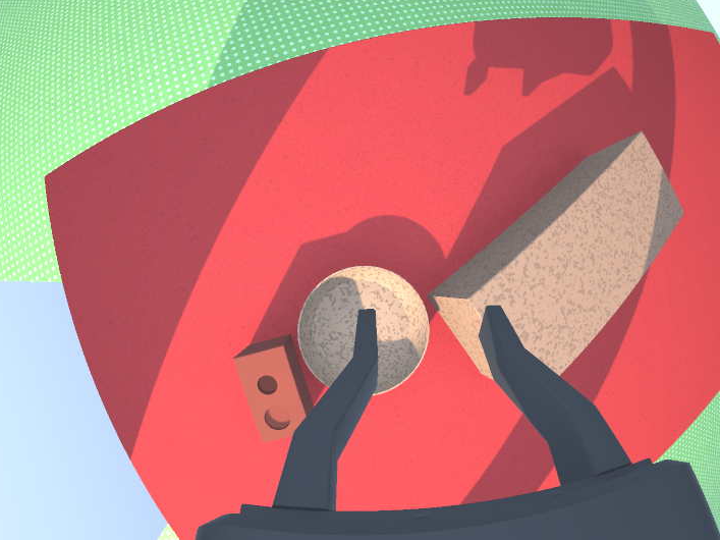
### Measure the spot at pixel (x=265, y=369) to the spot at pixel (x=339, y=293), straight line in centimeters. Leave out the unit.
8.7

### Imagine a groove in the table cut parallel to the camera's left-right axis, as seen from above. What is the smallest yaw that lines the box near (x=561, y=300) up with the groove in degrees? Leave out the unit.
37

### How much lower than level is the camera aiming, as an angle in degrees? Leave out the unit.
84

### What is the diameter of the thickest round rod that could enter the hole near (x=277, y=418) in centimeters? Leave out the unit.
1.8

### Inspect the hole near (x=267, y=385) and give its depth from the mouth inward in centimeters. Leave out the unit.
0.7

